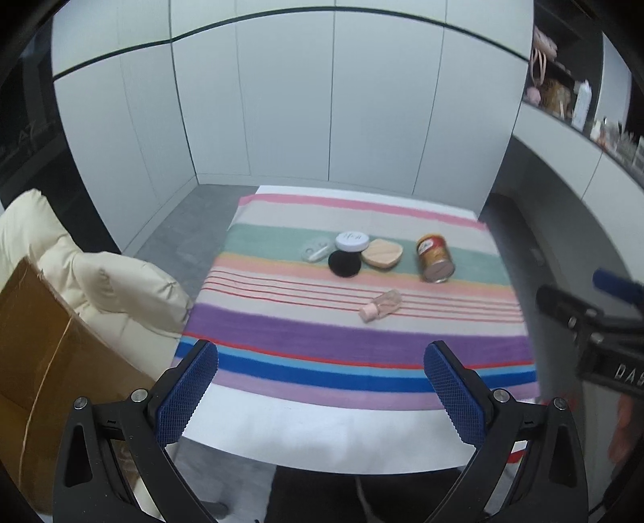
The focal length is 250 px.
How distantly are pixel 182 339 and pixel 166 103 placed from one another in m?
1.35

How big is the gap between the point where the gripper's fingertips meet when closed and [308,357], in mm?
185

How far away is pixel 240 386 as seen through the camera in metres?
0.27

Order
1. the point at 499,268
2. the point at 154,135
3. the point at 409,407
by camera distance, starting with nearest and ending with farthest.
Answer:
the point at 409,407
the point at 499,268
the point at 154,135

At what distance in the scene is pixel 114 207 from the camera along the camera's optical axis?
2.726 ft

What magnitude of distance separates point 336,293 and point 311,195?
27.1cm

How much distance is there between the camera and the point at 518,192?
1431mm

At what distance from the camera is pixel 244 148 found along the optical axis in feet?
4.00

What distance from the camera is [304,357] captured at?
30.0 centimetres

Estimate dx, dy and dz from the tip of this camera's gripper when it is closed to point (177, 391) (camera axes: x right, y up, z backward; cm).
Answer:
(-4.9, -0.7, 6.3)

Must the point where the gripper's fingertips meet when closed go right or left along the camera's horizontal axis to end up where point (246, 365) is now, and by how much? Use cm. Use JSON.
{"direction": "left", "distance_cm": 9.4}

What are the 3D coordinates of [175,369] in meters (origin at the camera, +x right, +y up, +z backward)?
(-0.055, -0.037, -0.077)

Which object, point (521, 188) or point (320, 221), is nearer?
point (320, 221)

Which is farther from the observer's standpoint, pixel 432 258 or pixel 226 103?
pixel 226 103

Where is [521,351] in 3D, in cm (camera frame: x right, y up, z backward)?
(32.9, -13.1, -28.8)

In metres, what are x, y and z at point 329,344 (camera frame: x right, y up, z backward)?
(0.012, -0.095, -0.312)

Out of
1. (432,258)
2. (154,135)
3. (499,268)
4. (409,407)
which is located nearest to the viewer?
(409,407)

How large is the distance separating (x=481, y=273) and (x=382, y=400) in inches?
12.10

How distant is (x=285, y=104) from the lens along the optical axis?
39.14 inches

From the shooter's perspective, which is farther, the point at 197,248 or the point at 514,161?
the point at 514,161

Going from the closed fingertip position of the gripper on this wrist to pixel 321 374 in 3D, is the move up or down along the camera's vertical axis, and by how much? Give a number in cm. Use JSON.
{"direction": "down", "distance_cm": 9.2}

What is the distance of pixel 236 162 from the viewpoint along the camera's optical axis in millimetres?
1298

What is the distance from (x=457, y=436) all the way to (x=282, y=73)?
1.34 meters

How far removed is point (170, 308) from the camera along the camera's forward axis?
31.7 centimetres

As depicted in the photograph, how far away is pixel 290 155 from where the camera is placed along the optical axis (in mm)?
1216

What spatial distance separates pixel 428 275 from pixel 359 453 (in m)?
0.28

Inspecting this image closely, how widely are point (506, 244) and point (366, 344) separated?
1.35 m
